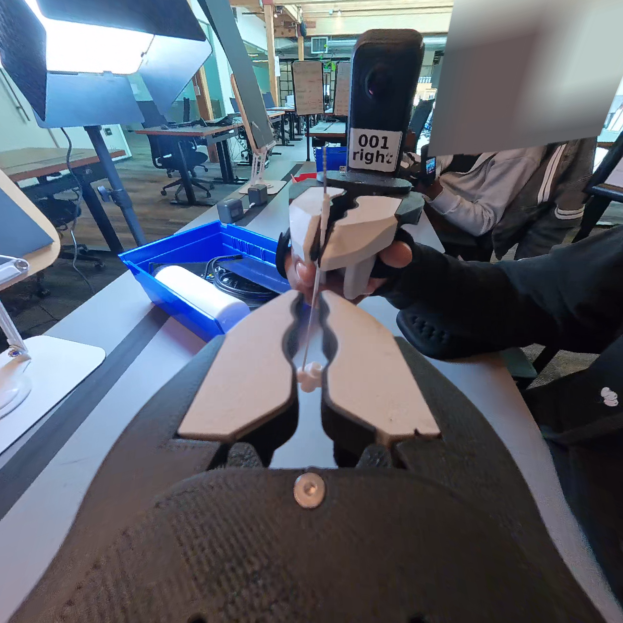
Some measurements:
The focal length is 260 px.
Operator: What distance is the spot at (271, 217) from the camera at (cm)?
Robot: 87.4 cm
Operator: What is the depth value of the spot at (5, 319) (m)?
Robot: 0.352 m
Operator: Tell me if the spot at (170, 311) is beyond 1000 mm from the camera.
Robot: no
